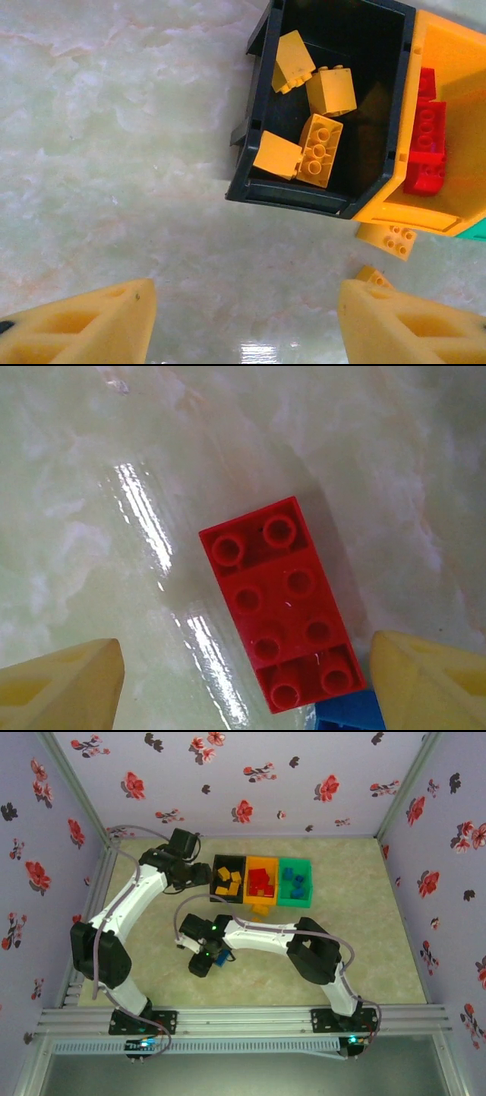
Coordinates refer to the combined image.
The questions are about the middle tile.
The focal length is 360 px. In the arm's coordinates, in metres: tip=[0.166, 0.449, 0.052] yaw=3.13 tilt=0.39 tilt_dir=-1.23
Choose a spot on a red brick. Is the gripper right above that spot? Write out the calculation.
Red brick: pixel (283, 603)
Where the gripper would land: (252, 626)
Error right in the image ≈ 0.010 m
Error up in the image ≈ 0.007 m
Image right, in the arm's axes = (cos(yaw), sin(yaw)) = (cos(3.13), sin(3.13)) = (-1.000, 0.012)
Image up, in the arm's axes = (-sin(yaw), cos(yaw)) = (-0.012, -1.000)
Move = error right · image right + error up · image up = 0.010 · (-1.000, 0.012) + 0.007 · (-0.012, -1.000) = (-0.010, -0.007) m
Goal = tip + move = (0.166, 0.449) + (-0.010, -0.007) = (0.156, 0.442) m
Length of the move = √((-0.010)² + (-0.007)²) = 0.012 m
Lined up (within 0.02 m)? 0.012 < 0.02, so yes
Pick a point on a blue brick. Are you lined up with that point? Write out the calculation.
Blue brick: pixel (350, 712)
Where the gripper would land: (252, 626)
Error right in the image ≈ 0.031 m
Error up in the image ≈ -0.032 m
Image right, in the arm's axes = (cos(yaw), sin(yaw)) = (cos(3.13), sin(3.13)) = (-1.000, 0.012)
Image up, in the arm's axes = (-sin(yaw), cos(yaw)) = (-0.012, -1.000)
Move = error right · image right + error up · image up = 0.031 · (-1.000, 0.012) + (-0.032) · (-0.012, -1.000) = (-0.031, 0.032) m
Goal = tip + move = (0.166, 0.449) + (-0.031, 0.032) = (0.135, 0.481) m
Length of the move = √((-0.031)² + 0.032²) = 0.045 m
Lined up (within 0.02 m)? 0.045 ≥ 0.02, so no
